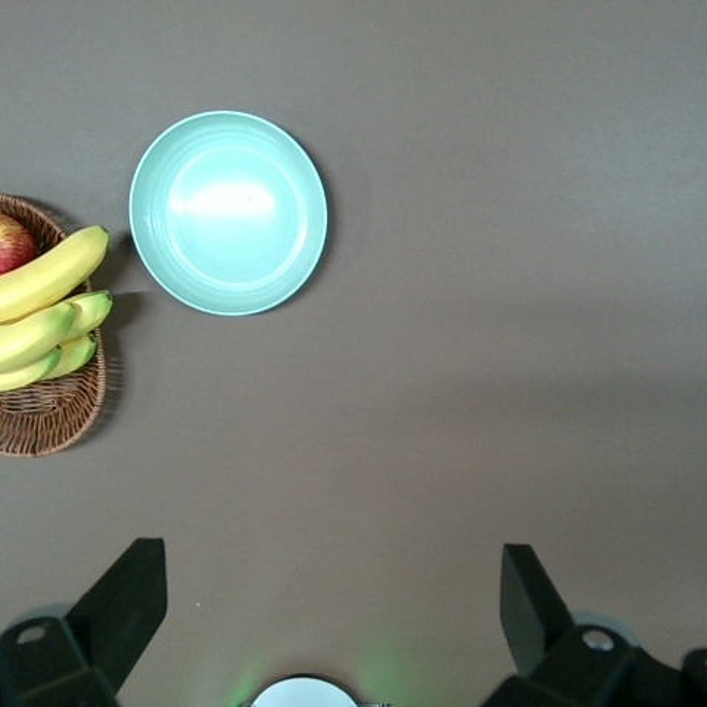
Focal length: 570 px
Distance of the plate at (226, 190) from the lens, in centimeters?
57.8 cm.

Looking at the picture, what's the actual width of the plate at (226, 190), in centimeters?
19.5 cm.

